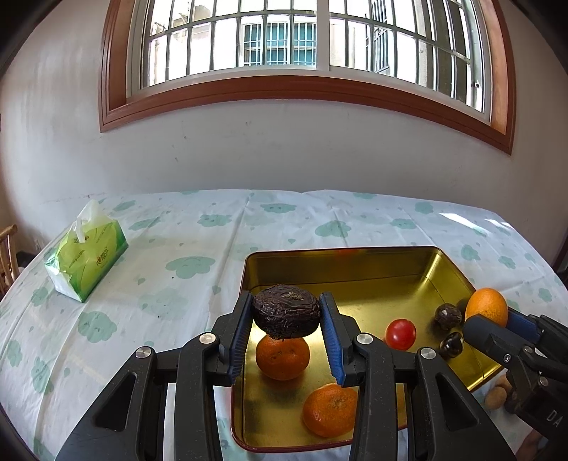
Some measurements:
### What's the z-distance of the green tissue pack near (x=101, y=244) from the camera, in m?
0.231 meters from the camera.

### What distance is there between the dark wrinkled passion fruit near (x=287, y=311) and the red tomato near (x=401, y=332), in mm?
~125 millimeters

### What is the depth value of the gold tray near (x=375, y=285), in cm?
I'd estimate 24.1 centimeters.

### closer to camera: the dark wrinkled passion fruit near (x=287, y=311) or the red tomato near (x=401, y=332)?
The dark wrinkled passion fruit is closer to the camera.

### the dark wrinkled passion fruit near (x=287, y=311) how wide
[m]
Close to 0.034 meters.

